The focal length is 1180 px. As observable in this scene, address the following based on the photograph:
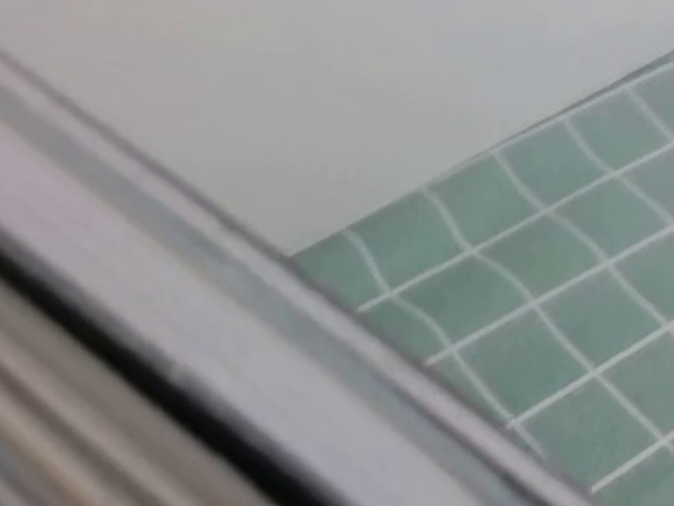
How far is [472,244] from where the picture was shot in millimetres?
587

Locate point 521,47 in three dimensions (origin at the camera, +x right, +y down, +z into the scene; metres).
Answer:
(0.088, -0.098, 0.568)

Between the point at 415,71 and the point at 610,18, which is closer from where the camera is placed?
the point at 415,71

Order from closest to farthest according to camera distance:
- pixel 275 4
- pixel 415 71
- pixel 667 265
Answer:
pixel 275 4 → pixel 415 71 → pixel 667 265

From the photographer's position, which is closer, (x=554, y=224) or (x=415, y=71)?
(x=415, y=71)

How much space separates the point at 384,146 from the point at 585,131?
17.9 centimetres

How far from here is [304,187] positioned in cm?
51.1

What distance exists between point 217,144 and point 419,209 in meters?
0.173

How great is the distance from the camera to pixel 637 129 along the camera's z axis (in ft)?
2.214

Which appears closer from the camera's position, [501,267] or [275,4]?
[275,4]

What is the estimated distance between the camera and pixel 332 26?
0.448 m

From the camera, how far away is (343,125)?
0.500 meters

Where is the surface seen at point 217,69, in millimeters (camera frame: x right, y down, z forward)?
(-41, -64, 418)

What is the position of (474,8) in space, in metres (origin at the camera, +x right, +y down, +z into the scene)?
(0.059, -0.105, 0.512)

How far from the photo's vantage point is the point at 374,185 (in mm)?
554

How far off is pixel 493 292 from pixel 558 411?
0.238 ft

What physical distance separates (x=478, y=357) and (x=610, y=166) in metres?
0.172

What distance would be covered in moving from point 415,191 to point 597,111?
0.143 m

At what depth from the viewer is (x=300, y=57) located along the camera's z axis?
447 mm

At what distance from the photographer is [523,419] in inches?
20.22

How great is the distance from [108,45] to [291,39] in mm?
82

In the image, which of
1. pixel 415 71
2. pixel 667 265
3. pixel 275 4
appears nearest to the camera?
pixel 275 4

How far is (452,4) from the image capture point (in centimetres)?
49.6
